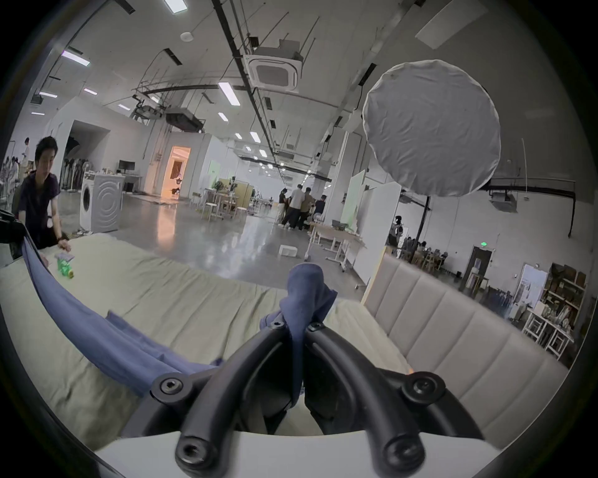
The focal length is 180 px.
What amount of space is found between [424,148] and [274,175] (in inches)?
278.62

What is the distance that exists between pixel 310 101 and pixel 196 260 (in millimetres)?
6277

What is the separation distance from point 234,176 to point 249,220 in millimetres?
2355

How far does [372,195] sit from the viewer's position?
3.398 meters

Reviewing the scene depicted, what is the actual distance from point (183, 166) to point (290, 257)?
637.8cm

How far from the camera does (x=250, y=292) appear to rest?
81.1 cm

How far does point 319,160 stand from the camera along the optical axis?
713.8cm

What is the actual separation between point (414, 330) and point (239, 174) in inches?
305.85

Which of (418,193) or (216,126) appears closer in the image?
(418,193)

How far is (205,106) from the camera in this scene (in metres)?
5.162

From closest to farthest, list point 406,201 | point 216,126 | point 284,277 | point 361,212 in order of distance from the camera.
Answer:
point 284,277
point 361,212
point 216,126
point 406,201

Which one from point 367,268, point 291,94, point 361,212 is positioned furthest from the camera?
point 291,94

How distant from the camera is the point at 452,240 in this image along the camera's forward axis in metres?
5.856

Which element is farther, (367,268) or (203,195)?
(203,195)

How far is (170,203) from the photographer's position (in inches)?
199.01

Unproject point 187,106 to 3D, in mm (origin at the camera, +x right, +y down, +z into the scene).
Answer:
(-4310, -5099, 4616)

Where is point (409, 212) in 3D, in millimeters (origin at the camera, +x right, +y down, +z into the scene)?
(5761, -1413, 8004)

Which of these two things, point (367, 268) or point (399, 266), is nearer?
point (399, 266)

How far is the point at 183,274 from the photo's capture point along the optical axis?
2.470 feet

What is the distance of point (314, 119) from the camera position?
6.058 m

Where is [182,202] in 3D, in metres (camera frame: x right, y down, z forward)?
(-4.649, -1.479, 5.973)

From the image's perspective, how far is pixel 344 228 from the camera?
11.692ft

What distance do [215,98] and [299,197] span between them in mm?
5334
